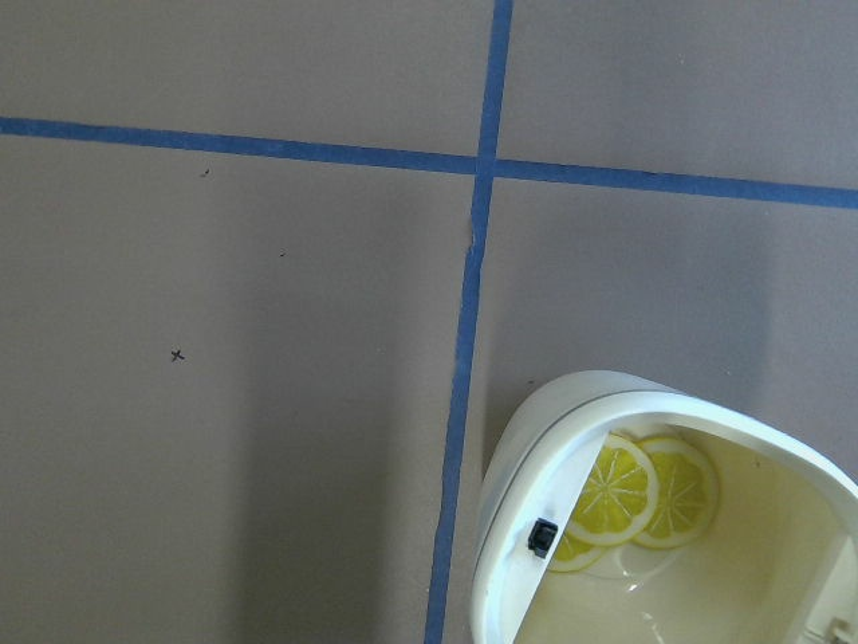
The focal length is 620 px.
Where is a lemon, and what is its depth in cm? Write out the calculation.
Pixel: (687, 503)
Edges: (675, 546), (679, 440)
Span in pixels = √((679 − 675)² + (546 − 440)²) = 106 px
Actual span ≈ 5.9 cm
Depth = focal length × actual span / span in pixels = 620 × 5.9 / 106 = 34.5 cm
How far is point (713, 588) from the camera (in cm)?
31.5
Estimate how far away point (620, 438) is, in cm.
33.6
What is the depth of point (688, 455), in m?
0.337
